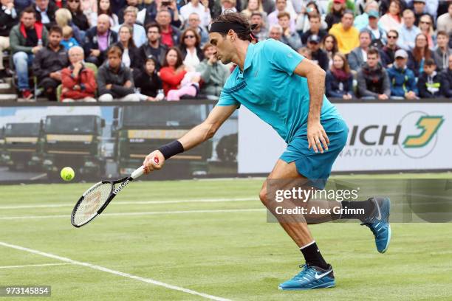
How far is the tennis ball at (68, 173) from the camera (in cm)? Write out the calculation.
Endpoints: (59, 173), (75, 173)
Physical span ≈ 19.4 cm
Apparent span = 75 − 59 = 16 px
Focal length ≈ 990 px
Distance = focal length × physical span ÷ apparent span = 990 × 19.4 ÷ 16 = 1200.4 cm
